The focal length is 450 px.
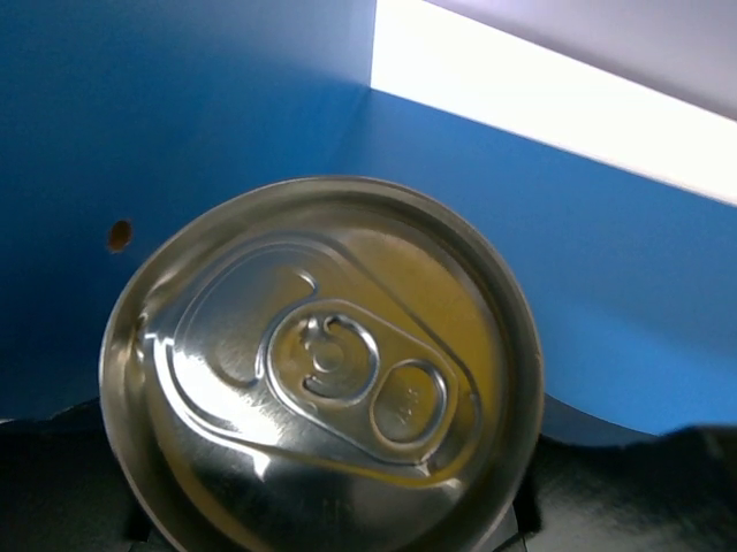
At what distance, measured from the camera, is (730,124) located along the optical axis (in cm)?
26.4

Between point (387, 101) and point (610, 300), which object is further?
point (387, 101)

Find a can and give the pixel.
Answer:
[324,373]

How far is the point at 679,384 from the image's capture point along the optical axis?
0.206 m

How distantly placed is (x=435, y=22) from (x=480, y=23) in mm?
31

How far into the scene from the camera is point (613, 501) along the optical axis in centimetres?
3.0

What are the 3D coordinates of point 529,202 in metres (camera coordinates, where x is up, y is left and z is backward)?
(0.040, -0.085, -0.234)

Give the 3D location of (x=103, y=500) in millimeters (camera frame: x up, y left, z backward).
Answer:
(-15, 18, -30)

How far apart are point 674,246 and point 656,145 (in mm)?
64

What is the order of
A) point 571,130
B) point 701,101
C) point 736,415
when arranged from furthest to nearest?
1. point 701,101
2. point 571,130
3. point 736,415

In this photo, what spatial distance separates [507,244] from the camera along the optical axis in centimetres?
22.5

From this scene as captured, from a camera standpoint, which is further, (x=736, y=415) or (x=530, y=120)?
(x=530, y=120)

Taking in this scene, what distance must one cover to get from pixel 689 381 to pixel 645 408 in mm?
27

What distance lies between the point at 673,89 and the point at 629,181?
87mm

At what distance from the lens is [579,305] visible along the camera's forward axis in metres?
0.217

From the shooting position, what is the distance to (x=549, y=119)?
0.843 ft

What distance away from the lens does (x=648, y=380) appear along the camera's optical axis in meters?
0.206

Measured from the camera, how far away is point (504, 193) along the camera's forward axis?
0.235 meters
